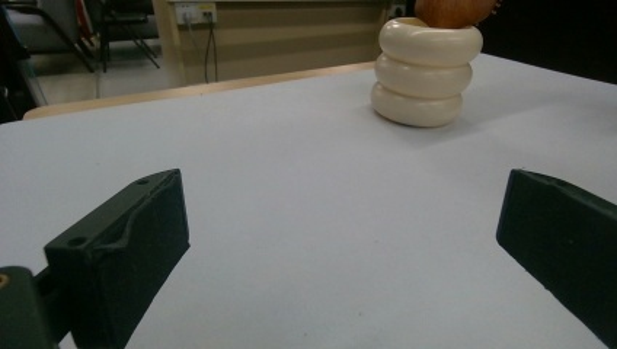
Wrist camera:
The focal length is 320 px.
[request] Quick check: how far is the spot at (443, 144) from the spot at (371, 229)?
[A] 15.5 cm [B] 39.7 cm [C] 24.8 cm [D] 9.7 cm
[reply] A
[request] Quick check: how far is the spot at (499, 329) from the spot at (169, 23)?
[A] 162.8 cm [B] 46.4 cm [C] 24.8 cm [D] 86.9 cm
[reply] A
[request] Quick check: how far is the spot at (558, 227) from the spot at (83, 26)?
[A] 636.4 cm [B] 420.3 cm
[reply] B
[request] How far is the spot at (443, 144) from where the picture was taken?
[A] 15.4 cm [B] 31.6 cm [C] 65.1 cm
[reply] B
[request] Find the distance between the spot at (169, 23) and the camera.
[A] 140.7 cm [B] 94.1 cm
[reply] A
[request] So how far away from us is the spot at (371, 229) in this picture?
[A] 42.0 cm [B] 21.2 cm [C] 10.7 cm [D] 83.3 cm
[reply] B
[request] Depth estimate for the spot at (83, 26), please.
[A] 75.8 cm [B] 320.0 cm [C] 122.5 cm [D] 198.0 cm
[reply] B
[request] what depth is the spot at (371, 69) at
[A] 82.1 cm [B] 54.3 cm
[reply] B
